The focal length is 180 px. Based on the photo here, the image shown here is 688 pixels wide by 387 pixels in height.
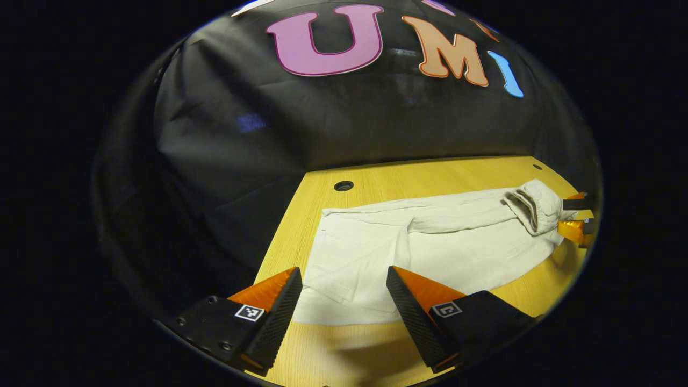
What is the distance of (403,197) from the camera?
38.1cm

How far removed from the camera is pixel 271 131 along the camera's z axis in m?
0.442

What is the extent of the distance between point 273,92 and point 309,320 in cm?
55.7

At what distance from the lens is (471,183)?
1.250ft

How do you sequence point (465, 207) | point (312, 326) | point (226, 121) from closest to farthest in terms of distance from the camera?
point (312, 326) → point (465, 207) → point (226, 121)

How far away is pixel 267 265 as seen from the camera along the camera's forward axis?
0.267 meters

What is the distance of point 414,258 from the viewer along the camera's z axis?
229 millimetres

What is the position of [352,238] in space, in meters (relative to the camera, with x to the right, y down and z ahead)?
(0.016, 0.081, 0.293)

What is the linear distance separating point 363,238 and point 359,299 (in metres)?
0.124

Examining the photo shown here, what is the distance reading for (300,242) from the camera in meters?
0.311

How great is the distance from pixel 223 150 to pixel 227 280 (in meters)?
0.528

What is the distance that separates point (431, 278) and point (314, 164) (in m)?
0.488

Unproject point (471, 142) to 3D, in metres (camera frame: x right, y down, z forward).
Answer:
(0.474, -0.230, 0.476)

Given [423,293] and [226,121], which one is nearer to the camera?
[423,293]

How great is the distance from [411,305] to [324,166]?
0.524 metres

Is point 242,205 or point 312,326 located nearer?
point 312,326

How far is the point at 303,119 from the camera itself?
43.2cm

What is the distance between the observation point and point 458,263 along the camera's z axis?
19.8 cm

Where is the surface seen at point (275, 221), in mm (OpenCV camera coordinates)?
(-256, 101, 606)

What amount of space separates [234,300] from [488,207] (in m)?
0.437

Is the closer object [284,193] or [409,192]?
[409,192]

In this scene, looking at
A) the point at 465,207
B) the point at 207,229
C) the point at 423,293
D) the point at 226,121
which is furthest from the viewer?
the point at 207,229

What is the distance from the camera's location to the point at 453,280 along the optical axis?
17.6 cm
